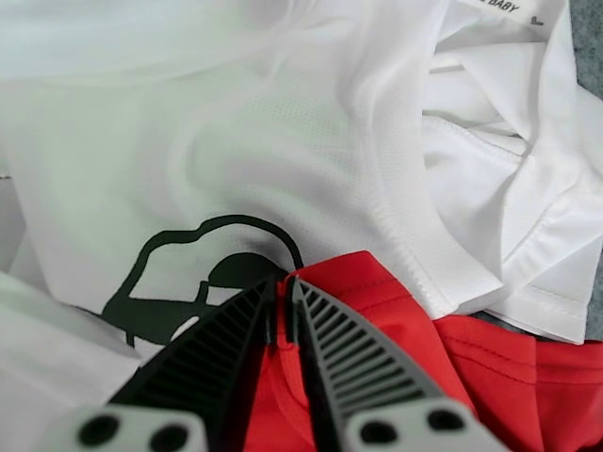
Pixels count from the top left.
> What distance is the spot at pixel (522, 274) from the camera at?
16.7 cm
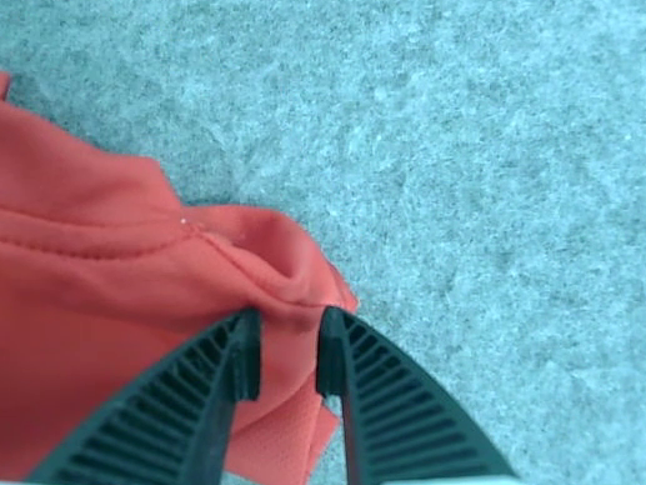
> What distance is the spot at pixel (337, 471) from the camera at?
15.4 cm
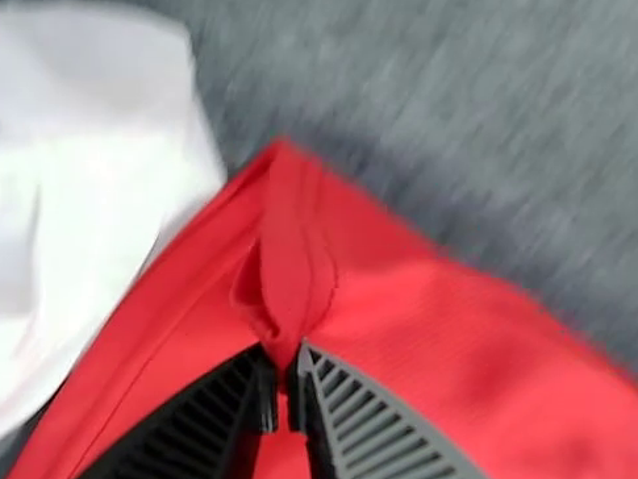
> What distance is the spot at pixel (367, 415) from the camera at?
9.9 cm
